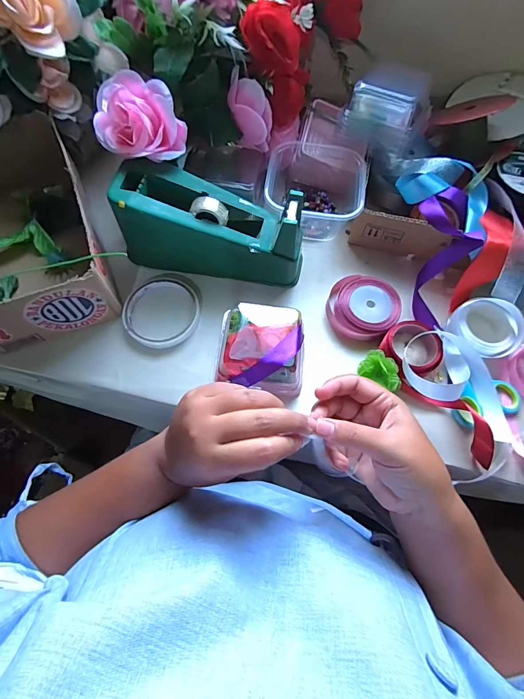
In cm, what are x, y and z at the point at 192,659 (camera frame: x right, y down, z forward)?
(-3.9, 17.3, 19.9)

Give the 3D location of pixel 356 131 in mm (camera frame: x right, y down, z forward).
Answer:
(117, -270, 442)

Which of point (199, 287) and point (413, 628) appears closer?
point (413, 628)

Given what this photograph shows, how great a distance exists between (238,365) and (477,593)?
268mm

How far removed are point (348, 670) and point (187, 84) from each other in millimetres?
539

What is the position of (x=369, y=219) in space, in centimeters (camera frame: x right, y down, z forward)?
(12.9, -15.5, 42.4)

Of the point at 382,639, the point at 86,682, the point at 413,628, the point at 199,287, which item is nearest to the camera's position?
the point at 86,682

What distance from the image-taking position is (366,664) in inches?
8.03

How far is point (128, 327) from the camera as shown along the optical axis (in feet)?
1.337

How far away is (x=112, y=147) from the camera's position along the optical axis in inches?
14.38

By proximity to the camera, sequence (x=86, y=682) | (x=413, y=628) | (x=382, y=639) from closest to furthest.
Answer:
1. (x=86, y=682)
2. (x=382, y=639)
3. (x=413, y=628)

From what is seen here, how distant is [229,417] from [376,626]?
0.158 metres

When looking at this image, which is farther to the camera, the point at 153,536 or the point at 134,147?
the point at 134,147

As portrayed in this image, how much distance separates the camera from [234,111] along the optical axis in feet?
1.362

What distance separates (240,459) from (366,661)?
0.134 metres

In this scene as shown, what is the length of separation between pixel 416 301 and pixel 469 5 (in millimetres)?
369

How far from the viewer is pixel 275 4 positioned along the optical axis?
1.209ft

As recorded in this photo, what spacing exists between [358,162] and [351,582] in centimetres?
43.6

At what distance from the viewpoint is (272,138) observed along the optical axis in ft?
1.513

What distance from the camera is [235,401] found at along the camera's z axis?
0.260 m

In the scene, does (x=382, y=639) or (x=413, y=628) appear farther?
(x=413, y=628)

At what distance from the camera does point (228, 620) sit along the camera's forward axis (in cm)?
21.9

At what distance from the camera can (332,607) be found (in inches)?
9.07
